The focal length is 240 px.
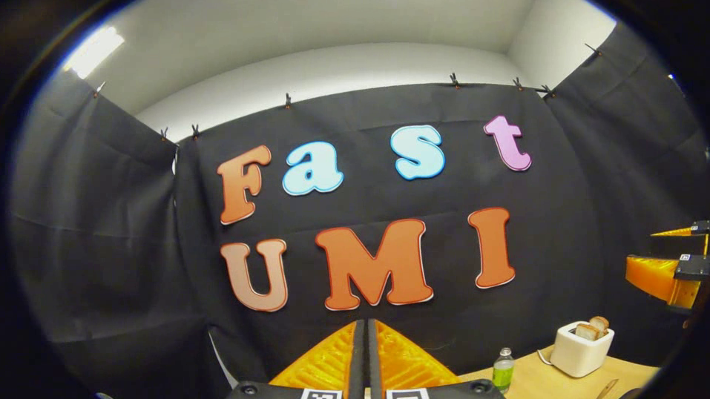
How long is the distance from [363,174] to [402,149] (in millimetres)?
176

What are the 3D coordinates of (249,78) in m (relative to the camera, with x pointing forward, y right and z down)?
(1.346, -0.734, -0.972)

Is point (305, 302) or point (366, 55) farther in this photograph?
point (366, 55)

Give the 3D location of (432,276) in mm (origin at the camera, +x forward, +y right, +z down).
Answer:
(679, 245, 271)

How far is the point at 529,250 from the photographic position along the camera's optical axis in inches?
24.02

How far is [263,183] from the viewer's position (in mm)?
916

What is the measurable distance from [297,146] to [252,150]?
230 mm

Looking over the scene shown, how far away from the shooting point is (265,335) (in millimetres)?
733

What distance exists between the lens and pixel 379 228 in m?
0.742

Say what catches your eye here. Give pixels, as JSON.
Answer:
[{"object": "toaster", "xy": [582, 348]}, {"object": "wooden spoon", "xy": [595, 398]}]

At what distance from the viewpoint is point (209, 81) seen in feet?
4.468

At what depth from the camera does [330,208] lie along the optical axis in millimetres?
804

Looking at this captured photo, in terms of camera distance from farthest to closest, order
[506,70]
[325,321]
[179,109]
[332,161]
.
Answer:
[506,70] → [179,109] → [332,161] → [325,321]

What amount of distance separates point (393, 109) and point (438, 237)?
0.605 meters

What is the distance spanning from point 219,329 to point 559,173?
1.622 metres

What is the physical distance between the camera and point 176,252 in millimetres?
843

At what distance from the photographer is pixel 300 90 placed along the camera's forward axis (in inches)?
51.48

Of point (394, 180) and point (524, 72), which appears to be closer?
point (394, 180)
